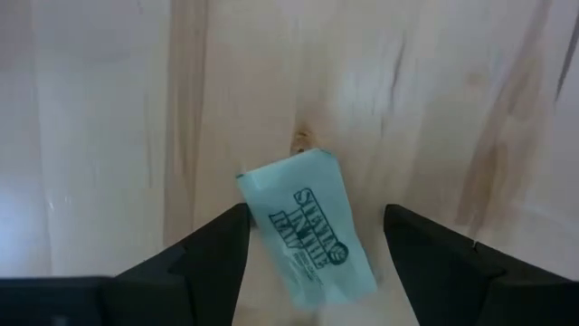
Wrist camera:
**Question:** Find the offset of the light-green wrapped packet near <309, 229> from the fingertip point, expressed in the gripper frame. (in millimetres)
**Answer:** left by 3 millimeters / down by 5 millimeters / back by 0 millimeters

